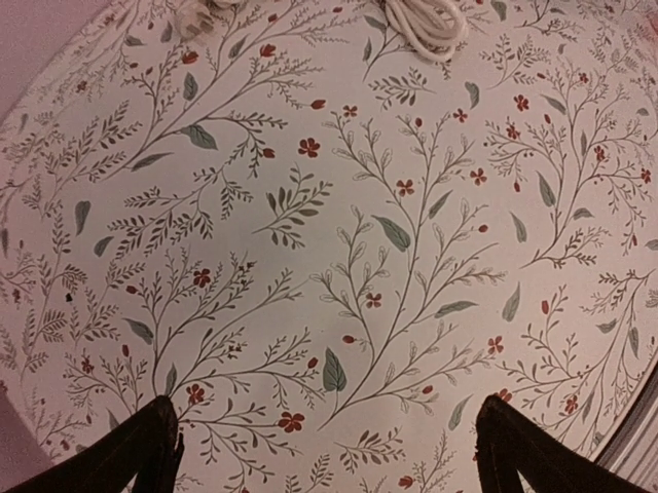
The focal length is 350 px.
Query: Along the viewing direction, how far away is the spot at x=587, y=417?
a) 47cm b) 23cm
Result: b
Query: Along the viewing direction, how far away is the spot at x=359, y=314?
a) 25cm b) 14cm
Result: a
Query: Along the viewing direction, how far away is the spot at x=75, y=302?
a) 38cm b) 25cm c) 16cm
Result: b
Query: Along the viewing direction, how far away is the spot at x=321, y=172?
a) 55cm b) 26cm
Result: b
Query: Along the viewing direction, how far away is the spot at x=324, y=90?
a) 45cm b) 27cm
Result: b
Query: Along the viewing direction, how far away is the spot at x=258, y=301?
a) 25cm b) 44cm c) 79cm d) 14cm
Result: a
